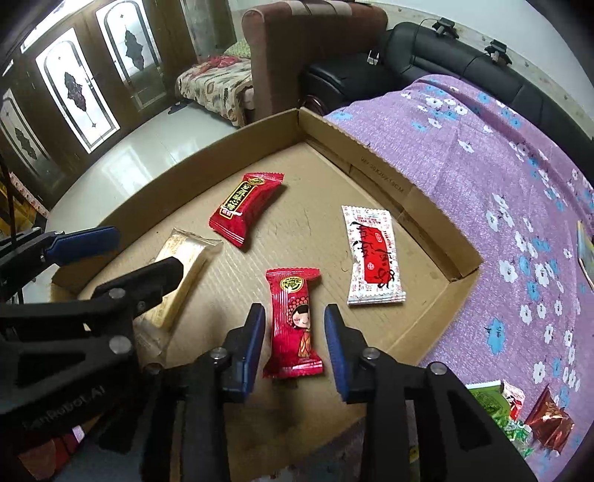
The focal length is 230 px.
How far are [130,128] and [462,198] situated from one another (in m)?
3.028

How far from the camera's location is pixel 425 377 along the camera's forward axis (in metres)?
0.063

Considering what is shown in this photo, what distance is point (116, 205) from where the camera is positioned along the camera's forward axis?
1360 mm

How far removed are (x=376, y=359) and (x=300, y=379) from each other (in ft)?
0.224

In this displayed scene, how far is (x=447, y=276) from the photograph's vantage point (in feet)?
0.473

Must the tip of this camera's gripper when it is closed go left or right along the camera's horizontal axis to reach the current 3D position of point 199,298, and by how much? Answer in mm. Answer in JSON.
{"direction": "left", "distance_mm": 66}

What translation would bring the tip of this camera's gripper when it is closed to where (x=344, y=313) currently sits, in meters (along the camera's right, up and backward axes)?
(0.030, -0.004, -0.009)

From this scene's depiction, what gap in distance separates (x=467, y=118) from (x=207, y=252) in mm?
380

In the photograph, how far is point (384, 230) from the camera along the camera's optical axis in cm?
15.4

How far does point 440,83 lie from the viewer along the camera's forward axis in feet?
0.878

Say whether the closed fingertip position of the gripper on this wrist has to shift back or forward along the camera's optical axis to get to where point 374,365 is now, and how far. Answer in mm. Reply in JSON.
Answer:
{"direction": "back", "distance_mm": 61}

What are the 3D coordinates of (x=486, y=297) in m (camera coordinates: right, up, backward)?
(0.156, -0.039, -0.135)

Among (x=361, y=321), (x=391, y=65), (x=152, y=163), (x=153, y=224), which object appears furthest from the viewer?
(x=152, y=163)

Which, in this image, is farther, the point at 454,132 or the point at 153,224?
the point at 454,132

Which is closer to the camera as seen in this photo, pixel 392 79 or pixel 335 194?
pixel 335 194

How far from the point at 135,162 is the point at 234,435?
2.230 meters

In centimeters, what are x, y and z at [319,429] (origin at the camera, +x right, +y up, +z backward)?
(1.5, -10.8, -10.6)

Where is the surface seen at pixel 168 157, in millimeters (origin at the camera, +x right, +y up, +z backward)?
(-1005, 745, -1517)

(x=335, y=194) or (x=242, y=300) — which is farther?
(x=335, y=194)

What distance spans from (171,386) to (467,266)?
173 mm

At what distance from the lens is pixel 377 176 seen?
0.159m

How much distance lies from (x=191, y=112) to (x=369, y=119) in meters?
2.343

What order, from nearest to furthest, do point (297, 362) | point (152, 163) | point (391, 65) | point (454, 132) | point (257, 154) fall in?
point (297, 362), point (257, 154), point (454, 132), point (391, 65), point (152, 163)

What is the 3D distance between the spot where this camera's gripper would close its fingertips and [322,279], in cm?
3.1

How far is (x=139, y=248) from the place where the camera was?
6.55 inches

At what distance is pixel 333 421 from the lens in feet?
0.355

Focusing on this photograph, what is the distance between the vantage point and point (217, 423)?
0.047 metres
